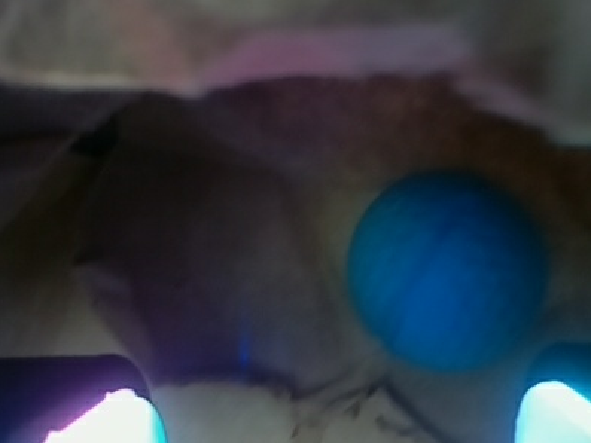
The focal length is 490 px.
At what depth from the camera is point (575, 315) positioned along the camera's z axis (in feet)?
0.358

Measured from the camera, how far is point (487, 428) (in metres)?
0.109

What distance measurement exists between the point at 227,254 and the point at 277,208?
0.63 inches

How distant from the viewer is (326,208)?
0.116 meters

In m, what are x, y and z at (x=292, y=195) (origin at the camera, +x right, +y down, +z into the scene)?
(-0.001, -0.006, 0.117)

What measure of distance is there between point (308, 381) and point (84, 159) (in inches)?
2.95

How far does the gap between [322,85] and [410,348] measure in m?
0.060

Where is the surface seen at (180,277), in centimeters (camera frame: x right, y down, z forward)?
(-2.7, 1.3, 11.5)

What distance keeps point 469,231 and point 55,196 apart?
0.095 metres

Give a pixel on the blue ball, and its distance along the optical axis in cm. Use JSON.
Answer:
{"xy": [450, 269], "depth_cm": 8.8}

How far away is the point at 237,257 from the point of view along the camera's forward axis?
0.116 metres

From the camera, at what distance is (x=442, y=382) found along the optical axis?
11.0cm

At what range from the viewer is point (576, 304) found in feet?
0.359

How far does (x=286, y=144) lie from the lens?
0.378 feet

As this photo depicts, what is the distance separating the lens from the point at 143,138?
119 mm
